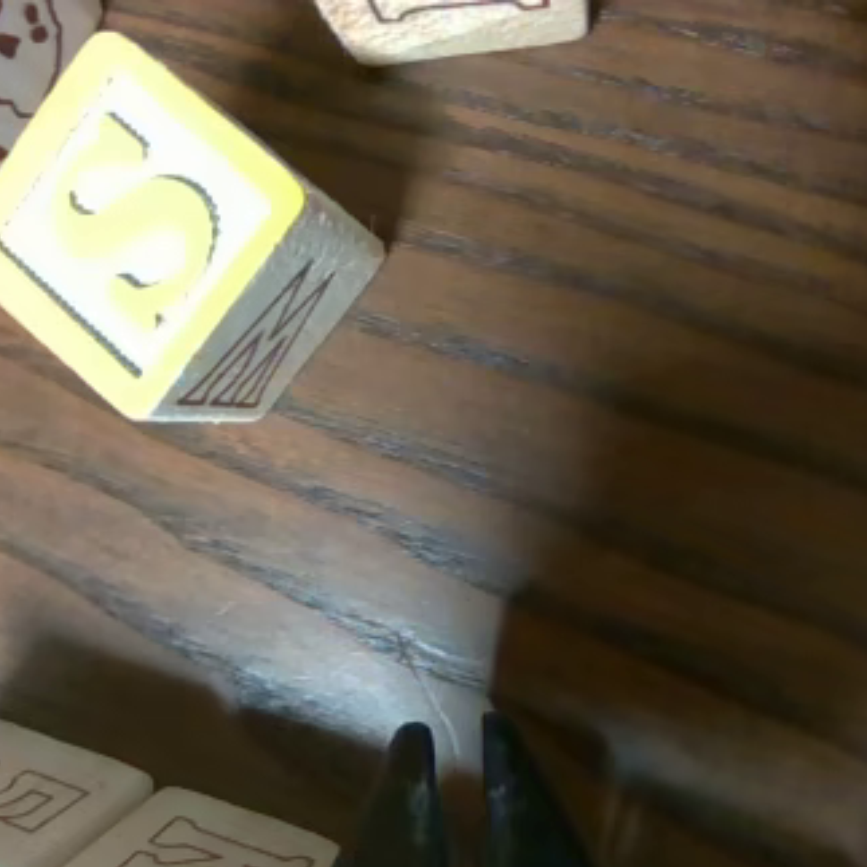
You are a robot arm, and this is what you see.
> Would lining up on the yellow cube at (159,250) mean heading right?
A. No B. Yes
A
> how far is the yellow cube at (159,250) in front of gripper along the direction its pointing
1.8 cm
